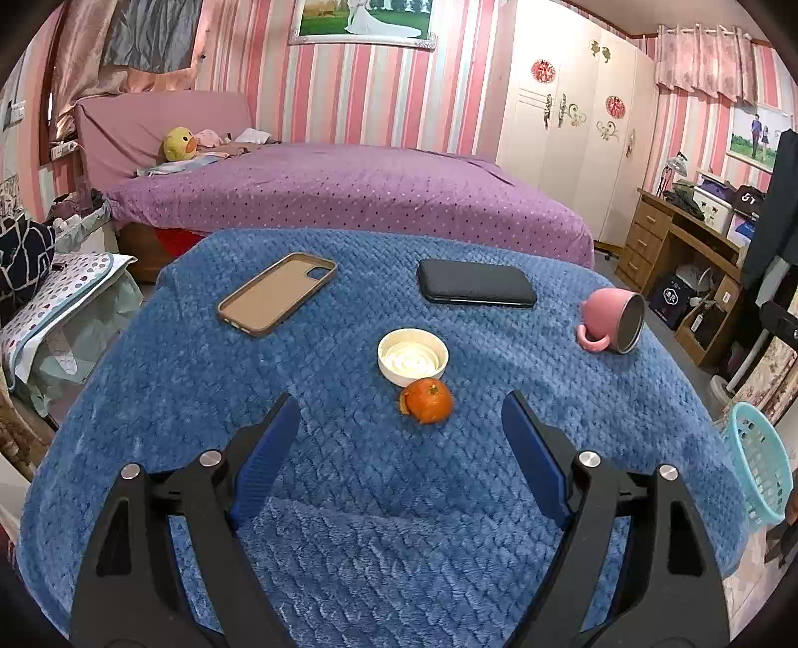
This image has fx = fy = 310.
- Hey, which is nearer the camera, the black phone or the tan phone case?
= tan phone case
- the orange peel, width
[cm]
= 4.2
- Could you check which is nearer to the camera, the blue blanket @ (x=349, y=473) or the orange peel?
= blue blanket
- I'd like the distance from the camera to the small white lid. [cm]
= 27.0
